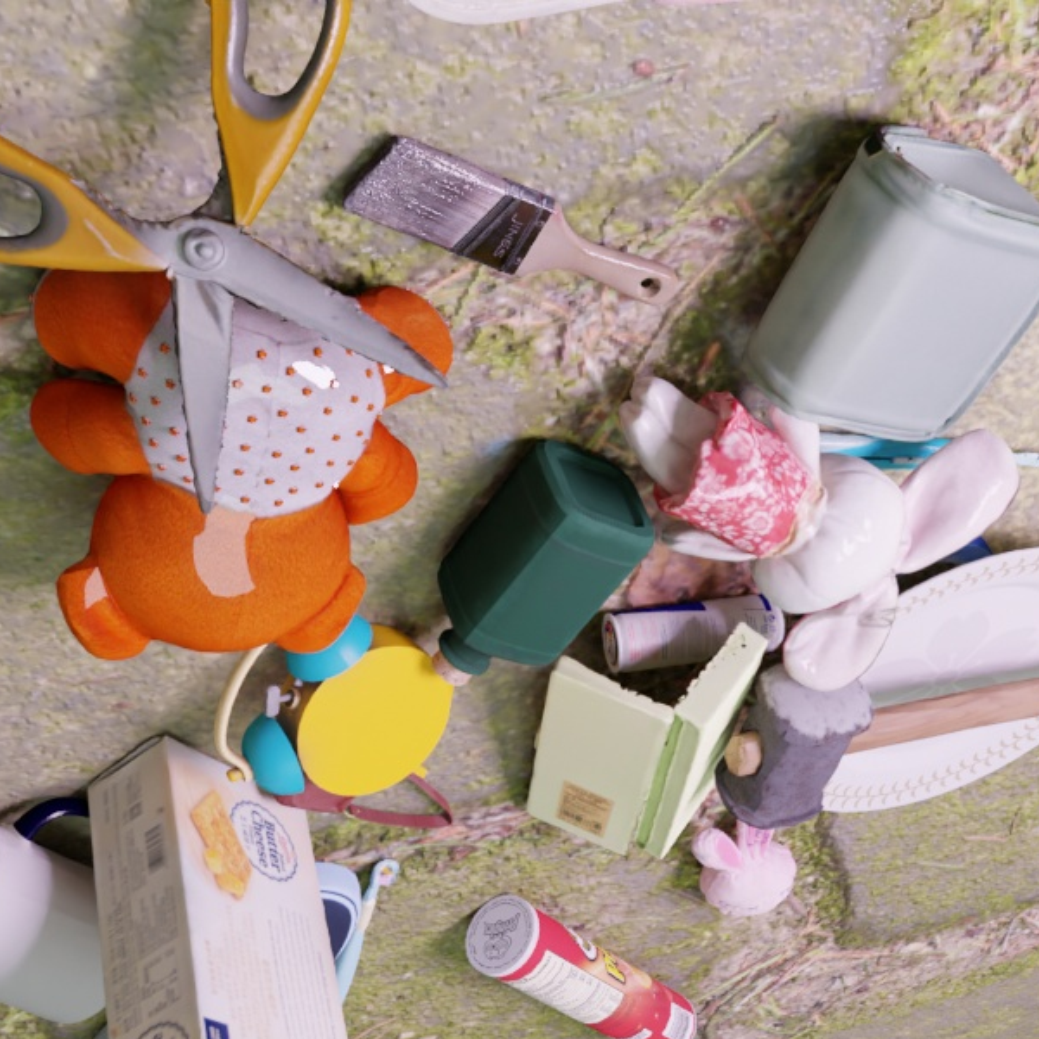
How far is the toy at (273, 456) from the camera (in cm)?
65.0
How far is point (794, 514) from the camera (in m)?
0.712
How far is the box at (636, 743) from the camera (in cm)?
86.6
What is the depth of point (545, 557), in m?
0.731
